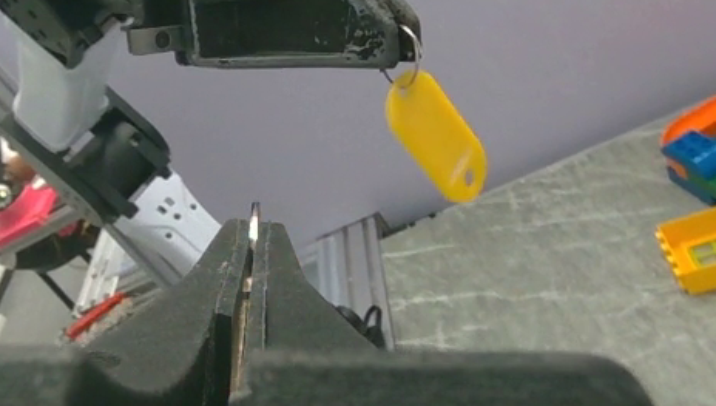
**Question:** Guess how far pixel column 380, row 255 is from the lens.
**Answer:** 88.8cm

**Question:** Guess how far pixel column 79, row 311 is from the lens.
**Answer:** 112.7cm

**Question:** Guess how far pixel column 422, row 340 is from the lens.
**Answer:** 76.1cm

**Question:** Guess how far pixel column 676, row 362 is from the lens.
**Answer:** 62.0cm

